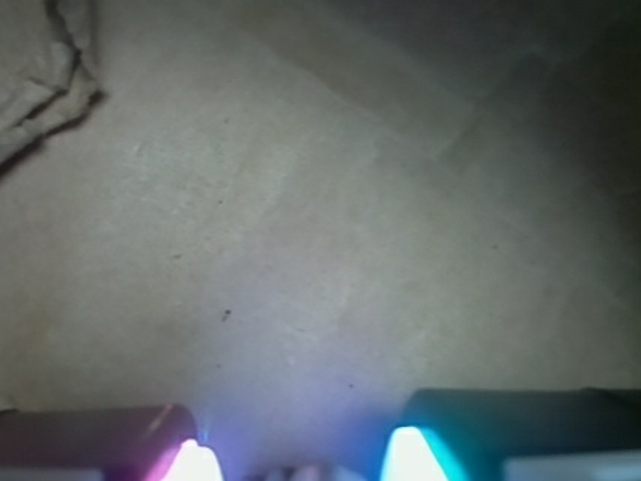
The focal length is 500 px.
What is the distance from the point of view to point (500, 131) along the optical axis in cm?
6.8

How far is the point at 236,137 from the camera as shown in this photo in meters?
0.062

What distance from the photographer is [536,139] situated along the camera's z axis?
0.069 meters

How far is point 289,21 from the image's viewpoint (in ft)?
0.207

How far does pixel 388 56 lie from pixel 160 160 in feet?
0.106

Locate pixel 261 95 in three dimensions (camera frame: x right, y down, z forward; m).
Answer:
(-0.007, -0.018, 0.063)

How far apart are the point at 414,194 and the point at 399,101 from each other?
0.040 ft

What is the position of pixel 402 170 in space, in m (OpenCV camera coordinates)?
(0.011, -0.009, 0.065)

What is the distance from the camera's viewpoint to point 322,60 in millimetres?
64

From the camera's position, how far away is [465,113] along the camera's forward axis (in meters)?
0.067

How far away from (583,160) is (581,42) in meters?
0.017

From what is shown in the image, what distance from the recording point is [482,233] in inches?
2.62

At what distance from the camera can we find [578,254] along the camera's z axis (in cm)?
6.8

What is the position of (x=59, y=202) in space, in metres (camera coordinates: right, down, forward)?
(-0.031, -0.005, 0.056)

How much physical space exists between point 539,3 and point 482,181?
0.027 meters

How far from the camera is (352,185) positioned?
6.4 centimetres

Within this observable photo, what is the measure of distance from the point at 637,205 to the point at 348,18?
0.156ft

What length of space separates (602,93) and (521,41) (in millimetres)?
14
